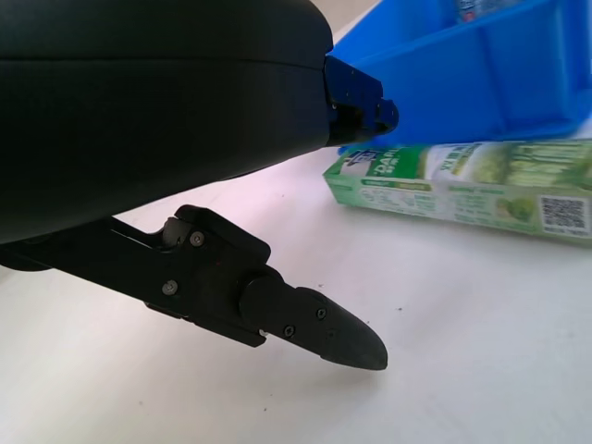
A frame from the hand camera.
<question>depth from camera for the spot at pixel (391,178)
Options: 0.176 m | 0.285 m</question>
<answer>0.176 m</answer>
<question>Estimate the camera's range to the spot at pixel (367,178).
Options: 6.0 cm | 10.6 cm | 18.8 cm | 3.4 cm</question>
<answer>18.8 cm</answer>
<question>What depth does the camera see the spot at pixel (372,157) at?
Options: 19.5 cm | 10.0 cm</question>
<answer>19.5 cm</answer>
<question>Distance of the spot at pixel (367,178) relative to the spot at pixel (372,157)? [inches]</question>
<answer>0.6 in</answer>
